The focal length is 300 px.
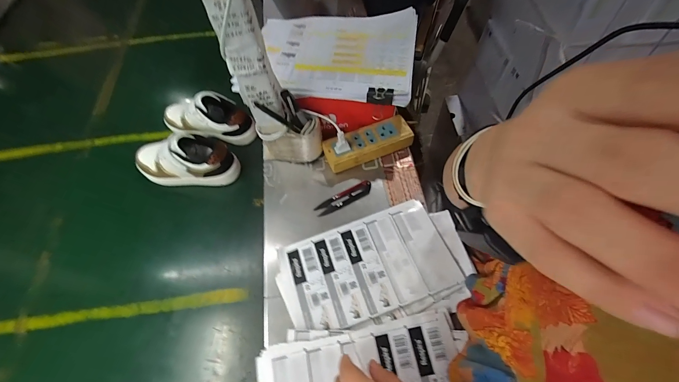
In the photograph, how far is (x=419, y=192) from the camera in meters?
0.493

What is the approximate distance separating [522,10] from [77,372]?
1168 millimetres

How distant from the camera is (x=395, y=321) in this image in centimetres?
38.5

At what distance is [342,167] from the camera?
1.670ft

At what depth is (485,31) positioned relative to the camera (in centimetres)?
93.8

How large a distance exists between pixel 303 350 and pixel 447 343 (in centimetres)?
18.0

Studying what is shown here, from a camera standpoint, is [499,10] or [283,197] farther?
[499,10]

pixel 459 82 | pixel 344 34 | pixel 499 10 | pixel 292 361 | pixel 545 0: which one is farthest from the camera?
pixel 459 82

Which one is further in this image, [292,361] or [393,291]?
[393,291]

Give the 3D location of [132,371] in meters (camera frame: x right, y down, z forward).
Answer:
(-0.288, 0.251, 0.411)

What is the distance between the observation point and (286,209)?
0.507 meters

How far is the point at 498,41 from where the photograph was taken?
0.868 m

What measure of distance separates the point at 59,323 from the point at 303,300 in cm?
37.8

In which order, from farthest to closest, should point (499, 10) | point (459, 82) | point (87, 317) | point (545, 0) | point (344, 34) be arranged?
point (459, 82) → point (499, 10) → point (545, 0) → point (344, 34) → point (87, 317)

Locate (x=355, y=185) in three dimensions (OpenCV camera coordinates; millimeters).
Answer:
(28, -10, 512)

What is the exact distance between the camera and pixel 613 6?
52.9cm

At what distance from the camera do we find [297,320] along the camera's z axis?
39.9 centimetres

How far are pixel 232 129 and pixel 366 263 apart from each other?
0.352 metres

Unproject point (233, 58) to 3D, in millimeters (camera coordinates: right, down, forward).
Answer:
(-129, -162, 360)

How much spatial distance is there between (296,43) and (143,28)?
57.2cm

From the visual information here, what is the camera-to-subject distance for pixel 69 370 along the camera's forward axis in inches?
16.39

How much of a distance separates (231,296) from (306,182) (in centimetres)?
21.7

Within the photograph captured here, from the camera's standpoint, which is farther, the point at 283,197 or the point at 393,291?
the point at 283,197
